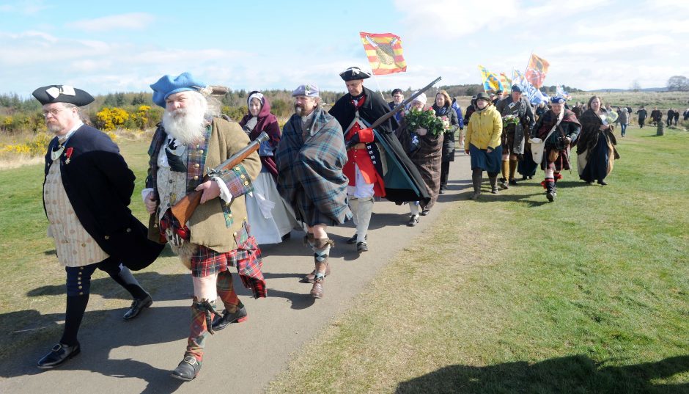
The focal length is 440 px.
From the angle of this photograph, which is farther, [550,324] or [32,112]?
[32,112]

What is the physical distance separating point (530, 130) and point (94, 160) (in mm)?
8918

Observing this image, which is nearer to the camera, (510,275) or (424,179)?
(510,275)

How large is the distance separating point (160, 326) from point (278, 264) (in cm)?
174

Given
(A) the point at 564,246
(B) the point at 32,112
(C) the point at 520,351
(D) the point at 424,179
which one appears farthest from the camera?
(B) the point at 32,112

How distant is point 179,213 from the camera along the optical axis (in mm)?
3076

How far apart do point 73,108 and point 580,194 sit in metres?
8.68

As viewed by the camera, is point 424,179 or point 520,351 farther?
point 424,179

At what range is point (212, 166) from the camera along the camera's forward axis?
10.8 ft

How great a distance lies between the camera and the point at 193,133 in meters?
3.19

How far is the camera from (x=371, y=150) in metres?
5.64

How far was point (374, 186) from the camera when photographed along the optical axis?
592 cm

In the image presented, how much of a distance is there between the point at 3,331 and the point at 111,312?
0.86 m

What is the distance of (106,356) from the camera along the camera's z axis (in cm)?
354

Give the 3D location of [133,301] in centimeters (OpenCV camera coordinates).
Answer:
(-204, 101, 429)

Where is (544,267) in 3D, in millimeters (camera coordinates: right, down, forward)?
(2260, 796, 5004)

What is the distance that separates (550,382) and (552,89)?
49.6 meters

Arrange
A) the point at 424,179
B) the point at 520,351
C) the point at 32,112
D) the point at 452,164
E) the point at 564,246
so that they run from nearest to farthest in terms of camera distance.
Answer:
1. the point at 520,351
2. the point at 564,246
3. the point at 424,179
4. the point at 452,164
5. the point at 32,112

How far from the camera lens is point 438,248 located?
5.82 metres

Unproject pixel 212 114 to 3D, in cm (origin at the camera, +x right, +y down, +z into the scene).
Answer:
(-100, -62, 337)

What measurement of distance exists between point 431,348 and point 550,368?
2.78 ft

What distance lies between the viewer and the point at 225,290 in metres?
3.80

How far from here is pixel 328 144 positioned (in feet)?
14.4
